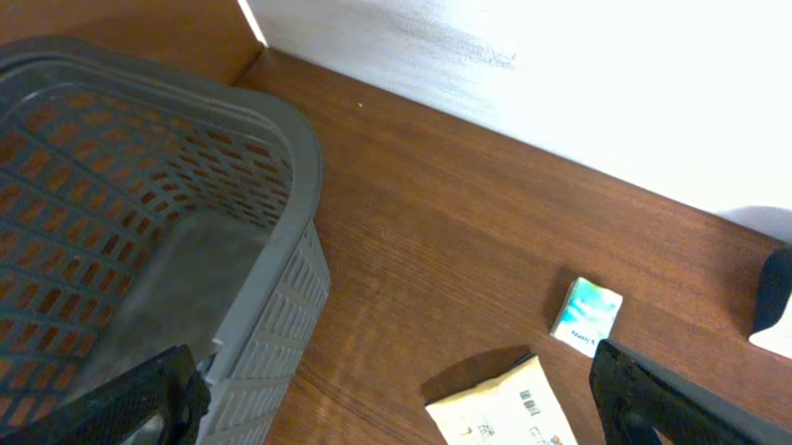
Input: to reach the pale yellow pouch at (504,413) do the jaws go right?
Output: yes
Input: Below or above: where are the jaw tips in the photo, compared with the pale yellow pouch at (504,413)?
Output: above
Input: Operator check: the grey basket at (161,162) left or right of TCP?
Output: left
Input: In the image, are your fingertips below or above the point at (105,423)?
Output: above
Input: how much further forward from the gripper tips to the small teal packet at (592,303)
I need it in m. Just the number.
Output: 0.30
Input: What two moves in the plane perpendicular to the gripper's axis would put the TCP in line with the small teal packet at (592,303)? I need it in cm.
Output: right: 22 / down: 21
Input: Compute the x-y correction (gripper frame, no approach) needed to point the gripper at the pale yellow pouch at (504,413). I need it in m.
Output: right: 0.11 / down: 0.29
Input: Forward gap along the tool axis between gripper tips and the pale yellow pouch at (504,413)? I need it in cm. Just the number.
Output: 22
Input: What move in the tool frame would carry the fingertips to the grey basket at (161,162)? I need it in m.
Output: left: 0.26 / down: 0.06 / forward: 0.34
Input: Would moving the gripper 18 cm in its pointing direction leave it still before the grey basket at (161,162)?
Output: yes
